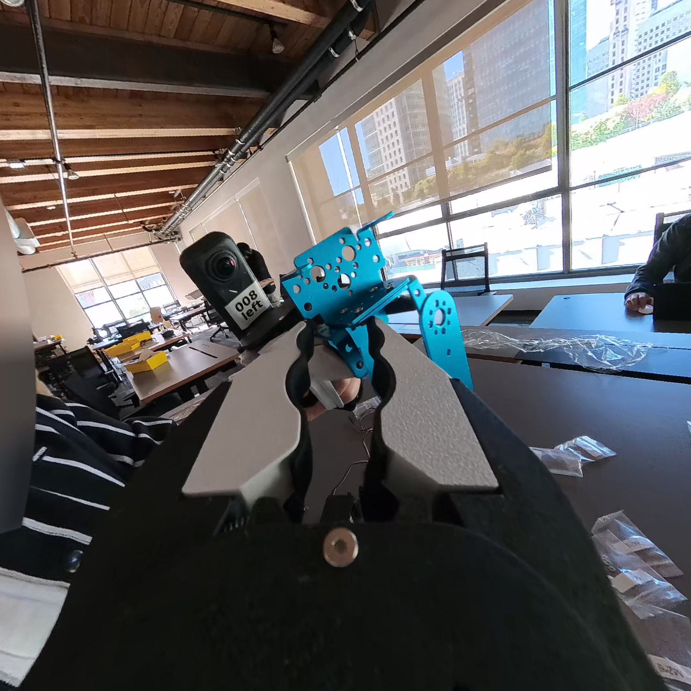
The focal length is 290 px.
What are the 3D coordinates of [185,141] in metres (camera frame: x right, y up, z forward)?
(-2.388, 3.044, 4.328)

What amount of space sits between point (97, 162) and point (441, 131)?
15.185 ft

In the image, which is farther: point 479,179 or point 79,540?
point 479,179

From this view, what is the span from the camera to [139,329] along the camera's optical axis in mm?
4972

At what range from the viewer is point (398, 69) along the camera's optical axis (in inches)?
120.35

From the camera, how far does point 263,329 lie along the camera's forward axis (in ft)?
0.796

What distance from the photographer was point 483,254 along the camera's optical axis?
251.9 centimetres

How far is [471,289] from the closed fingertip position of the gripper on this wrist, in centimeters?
279.7

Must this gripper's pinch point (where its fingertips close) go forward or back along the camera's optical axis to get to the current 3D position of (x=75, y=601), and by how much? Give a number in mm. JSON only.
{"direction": "back", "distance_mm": 106}

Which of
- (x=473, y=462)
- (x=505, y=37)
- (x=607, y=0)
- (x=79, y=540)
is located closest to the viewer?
(x=473, y=462)

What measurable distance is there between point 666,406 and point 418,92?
13.536 feet

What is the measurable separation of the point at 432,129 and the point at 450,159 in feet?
1.330

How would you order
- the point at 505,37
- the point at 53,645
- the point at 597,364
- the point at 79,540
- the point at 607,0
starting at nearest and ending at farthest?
the point at 53,645
the point at 79,540
the point at 597,364
the point at 607,0
the point at 505,37

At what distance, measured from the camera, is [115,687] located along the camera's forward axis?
0.037 m

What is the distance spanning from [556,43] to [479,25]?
694mm

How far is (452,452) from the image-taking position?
2.79 inches

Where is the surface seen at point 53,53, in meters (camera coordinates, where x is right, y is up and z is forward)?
(-2.239, 2.236, 2.223)

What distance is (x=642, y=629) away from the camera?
8.63 inches

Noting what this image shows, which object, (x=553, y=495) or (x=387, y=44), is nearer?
(x=553, y=495)

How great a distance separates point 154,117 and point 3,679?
4922 millimetres

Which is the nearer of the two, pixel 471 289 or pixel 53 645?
pixel 53 645

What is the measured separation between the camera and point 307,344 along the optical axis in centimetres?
12.2

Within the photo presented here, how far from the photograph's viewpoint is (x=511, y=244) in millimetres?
3331

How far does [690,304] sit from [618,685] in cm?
177.5

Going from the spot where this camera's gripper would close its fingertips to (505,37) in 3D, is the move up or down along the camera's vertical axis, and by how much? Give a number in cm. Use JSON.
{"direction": "up", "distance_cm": 275.1}

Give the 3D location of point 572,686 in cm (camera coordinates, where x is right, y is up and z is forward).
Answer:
(2.9, -4.3, 3.7)

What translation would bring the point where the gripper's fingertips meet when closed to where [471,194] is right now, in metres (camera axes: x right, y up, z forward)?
(1.443, 1.708, 3.160)
